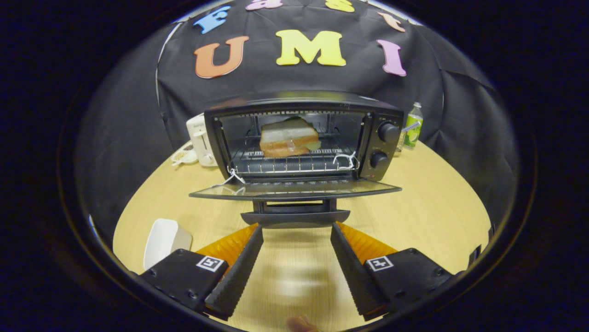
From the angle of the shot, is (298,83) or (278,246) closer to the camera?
(278,246)

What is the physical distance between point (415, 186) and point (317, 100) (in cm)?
28.9

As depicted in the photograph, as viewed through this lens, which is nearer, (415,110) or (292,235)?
(292,235)

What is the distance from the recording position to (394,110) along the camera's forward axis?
17.1 centimetres

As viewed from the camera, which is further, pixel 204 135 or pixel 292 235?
pixel 204 135

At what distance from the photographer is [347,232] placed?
0.119 m

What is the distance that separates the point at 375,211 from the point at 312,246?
12.2cm

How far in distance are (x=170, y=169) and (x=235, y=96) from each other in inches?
18.72

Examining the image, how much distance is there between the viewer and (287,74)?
54.6cm

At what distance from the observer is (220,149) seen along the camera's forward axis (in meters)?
0.211

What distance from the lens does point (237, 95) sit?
57.8 centimetres

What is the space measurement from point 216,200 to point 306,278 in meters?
0.211

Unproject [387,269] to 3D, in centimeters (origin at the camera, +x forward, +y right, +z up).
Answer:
(5.4, 4.9, -6.0)

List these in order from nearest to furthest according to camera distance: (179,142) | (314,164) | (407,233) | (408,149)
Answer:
(407,233) < (314,164) < (408,149) < (179,142)

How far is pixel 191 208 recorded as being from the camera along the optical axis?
0.222 m

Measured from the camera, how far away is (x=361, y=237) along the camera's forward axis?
4.21 inches

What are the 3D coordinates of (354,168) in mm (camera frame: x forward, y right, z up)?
(251, 98, 6)

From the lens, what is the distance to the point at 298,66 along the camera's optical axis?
525 mm

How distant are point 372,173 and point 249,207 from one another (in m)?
0.219

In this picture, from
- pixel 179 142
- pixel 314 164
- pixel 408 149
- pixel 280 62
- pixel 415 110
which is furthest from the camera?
pixel 179 142

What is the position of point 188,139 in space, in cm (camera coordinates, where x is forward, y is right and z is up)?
(65.9, -61.3, 21.1)

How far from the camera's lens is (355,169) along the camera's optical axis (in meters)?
0.250

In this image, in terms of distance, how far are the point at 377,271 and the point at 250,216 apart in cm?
12.3
